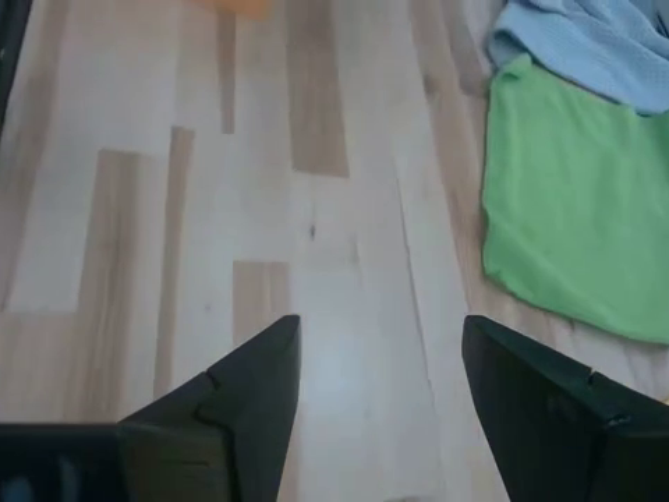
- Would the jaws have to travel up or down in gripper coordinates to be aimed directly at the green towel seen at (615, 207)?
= down
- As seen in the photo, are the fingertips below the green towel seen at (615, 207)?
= yes
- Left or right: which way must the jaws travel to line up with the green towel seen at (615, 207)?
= right
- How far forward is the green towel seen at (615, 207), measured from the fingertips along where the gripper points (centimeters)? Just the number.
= 34.7
